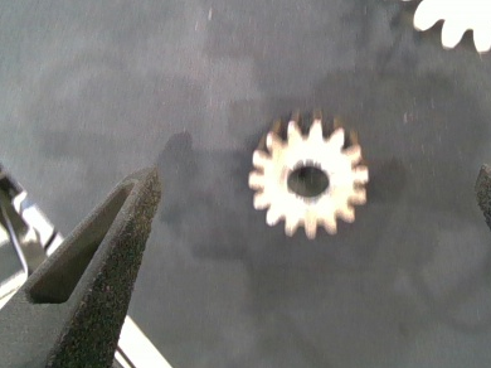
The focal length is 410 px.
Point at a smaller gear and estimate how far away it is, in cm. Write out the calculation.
Location: (309, 177)
Edge pixels: (259, 148), (354, 205)
Apparent span = sqrt((354 - 259)**2 + (205 - 148)**2) = 111 px
True span ~ 4.0 cm
Distance = focal length * true span / apparent span = 410 * 4.0 / 111 = 14.8 cm
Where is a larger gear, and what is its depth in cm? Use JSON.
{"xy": [489, 0], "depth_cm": 11.3}
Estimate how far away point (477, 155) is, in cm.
15.9
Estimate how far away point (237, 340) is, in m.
0.208
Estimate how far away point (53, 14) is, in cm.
15.1
